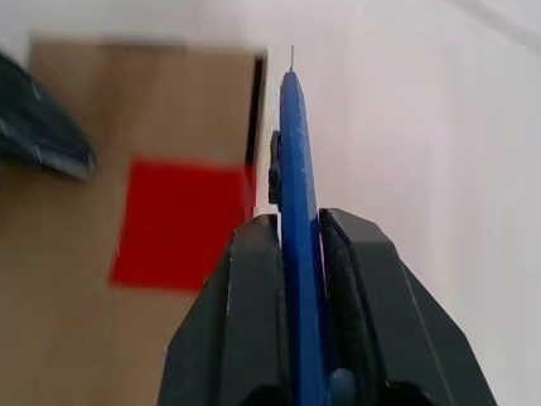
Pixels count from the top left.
distance from camera to the blue cutter at (299,262) in inches?
Answer:
3.1
How far from the spot at pixel (257,353) is the blue cutter at (299,262) in inches?
Answer:
0.8
Please give distance of the spot at pixel (424,296) from the spot at pixel (58,141). I need it in inches.
Answer:
4.5
Along the viewing direction, how far away is the spot at pixel (260,334) in inches?
Answer:
2.5
Where along the depth axis is the spot at pixel (424,296), counting from the camera in inches?
Answer:
2.7
Has the spot at pixel (453,362) got more than 5 in of space between it and the camera?
Answer:
No
